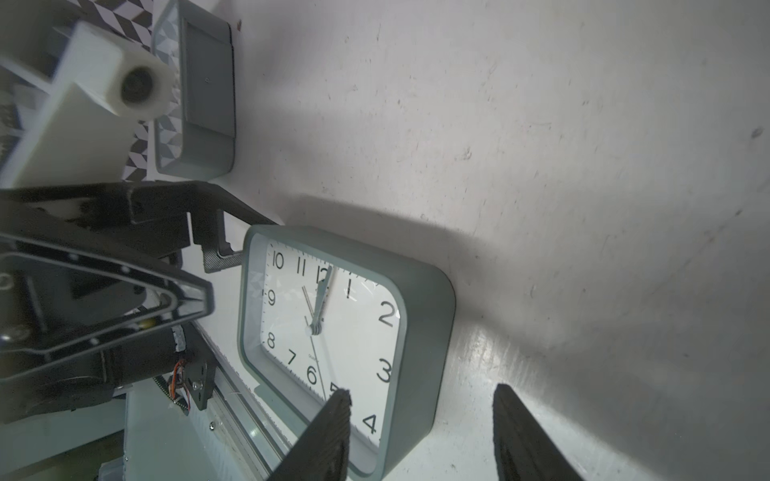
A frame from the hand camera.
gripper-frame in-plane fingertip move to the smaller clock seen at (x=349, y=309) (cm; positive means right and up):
[-3.0, -2.2]
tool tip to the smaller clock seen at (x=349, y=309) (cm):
8.2
